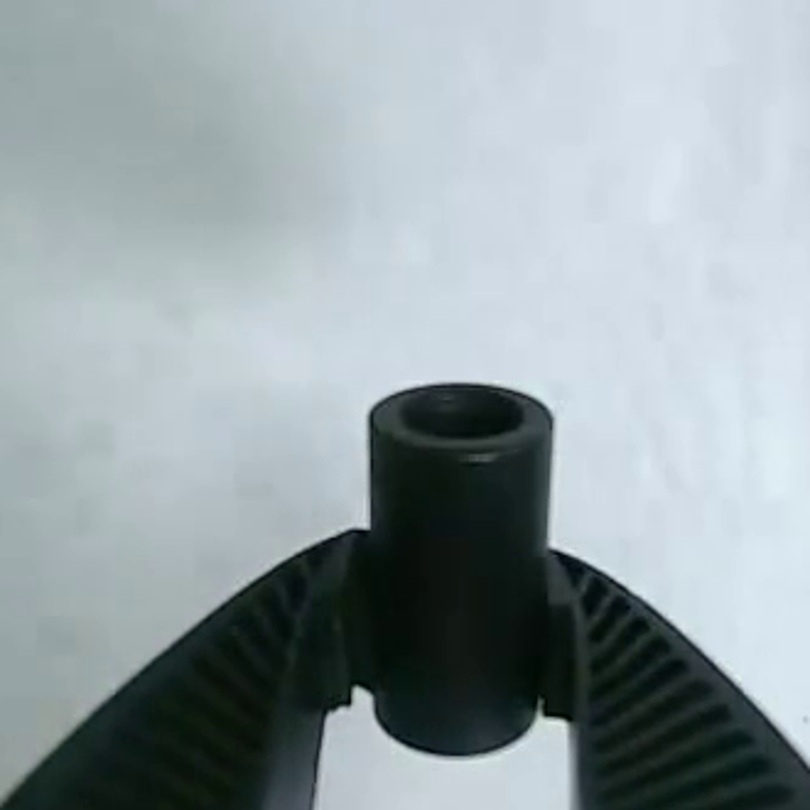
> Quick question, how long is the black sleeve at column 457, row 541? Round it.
0.04 meters
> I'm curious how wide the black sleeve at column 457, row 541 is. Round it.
0.02 meters
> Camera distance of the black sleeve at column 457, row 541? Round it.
0.12 meters
